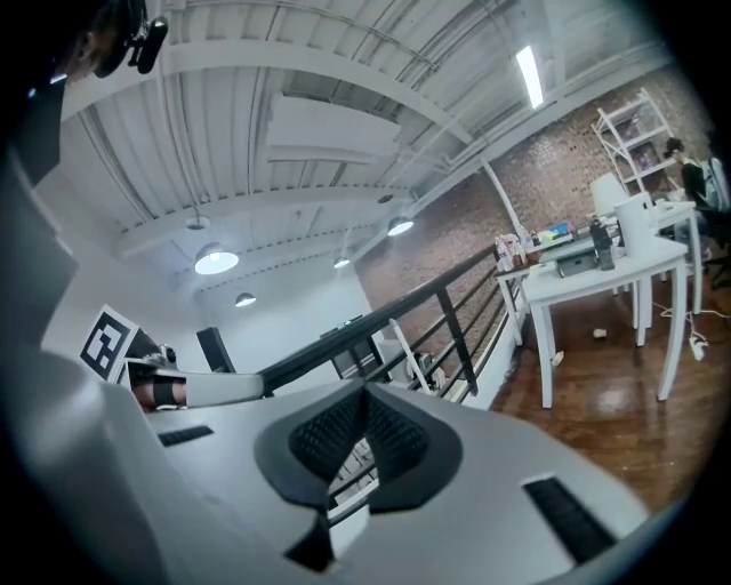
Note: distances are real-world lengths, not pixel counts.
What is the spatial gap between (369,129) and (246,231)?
269.7cm

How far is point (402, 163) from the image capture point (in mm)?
2779

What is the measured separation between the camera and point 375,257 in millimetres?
5872

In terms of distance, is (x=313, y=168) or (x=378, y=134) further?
(x=313, y=168)

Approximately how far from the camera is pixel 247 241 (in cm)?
310.4

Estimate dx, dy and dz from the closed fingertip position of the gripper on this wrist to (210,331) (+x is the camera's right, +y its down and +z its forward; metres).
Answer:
(-1.260, 0.303, 0.997)

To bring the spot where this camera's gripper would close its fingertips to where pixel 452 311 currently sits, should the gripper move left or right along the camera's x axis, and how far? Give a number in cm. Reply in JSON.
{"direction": "right", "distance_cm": 52.9}

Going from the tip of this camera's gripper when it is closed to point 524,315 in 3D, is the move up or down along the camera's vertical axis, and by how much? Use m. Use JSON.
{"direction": "down", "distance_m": 0.281}

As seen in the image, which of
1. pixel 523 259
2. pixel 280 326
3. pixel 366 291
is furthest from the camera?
pixel 366 291

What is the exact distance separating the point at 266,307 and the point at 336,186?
4.12 m

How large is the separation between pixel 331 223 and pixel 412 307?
389.8cm

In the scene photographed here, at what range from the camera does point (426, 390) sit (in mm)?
634

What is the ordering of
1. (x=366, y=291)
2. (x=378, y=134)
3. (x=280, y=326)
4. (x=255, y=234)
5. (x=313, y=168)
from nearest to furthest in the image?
(x=378, y=134), (x=313, y=168), (x=255, y=234), (x=280, y=326), (x=366, y=291)

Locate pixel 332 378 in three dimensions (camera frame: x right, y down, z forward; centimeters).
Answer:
(-116.3, 322.9, 566.9)

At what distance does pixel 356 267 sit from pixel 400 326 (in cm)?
283.5

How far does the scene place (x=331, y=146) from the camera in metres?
1.54

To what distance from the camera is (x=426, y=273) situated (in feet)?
14.64

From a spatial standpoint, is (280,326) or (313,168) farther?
(280,326)

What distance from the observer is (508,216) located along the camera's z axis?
8.405 feet

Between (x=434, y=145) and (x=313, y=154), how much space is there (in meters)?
2.30

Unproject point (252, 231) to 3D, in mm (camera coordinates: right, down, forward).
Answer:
(-2173, -1103, 2887)

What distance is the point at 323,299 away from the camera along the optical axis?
5.97 m

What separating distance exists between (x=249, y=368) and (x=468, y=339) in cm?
620.8

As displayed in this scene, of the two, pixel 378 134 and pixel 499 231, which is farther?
pixel 499 231

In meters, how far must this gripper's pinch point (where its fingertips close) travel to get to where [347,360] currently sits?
7.10

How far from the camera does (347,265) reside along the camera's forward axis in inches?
266.12

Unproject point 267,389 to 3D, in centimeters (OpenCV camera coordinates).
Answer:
(-30.2, 31.1, 44.5)
